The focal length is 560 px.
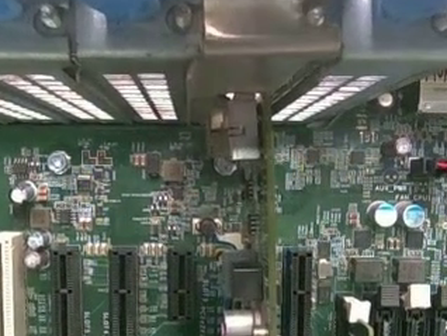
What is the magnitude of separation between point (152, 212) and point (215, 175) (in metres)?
0.026

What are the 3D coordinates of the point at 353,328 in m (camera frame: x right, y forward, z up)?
(0.043, 0.181, -0.053)

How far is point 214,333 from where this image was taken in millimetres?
196

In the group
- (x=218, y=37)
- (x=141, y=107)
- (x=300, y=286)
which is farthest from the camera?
(x=300, y=286)

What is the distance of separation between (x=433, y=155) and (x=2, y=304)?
16.0 centimetres

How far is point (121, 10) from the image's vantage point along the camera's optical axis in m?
0.082

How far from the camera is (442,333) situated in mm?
200

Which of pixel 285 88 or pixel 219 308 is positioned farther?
pixel 219 308

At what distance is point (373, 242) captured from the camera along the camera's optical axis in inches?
7.86

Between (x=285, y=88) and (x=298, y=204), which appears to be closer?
(x=285, y=88)

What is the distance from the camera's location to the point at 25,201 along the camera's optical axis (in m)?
0.191

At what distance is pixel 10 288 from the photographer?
181mm

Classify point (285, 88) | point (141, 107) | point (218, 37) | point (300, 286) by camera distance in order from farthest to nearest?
point (300, 286) > point (141, 107) > point (285, 88) > point (218, 37)

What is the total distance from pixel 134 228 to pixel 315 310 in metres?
0.072

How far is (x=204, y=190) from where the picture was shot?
0.647ft

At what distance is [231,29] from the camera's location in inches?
3.51

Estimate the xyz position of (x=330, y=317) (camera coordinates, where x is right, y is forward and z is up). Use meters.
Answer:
(0.039, 0.198, -0.054)

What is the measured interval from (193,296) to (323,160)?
0.218ft

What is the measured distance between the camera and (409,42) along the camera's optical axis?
0.091 metres

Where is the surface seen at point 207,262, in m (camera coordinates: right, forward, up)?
(-0.006, 0.196, -0.034)

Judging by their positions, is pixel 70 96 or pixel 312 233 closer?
pixel 70 96

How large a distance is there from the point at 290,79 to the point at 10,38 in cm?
5.2
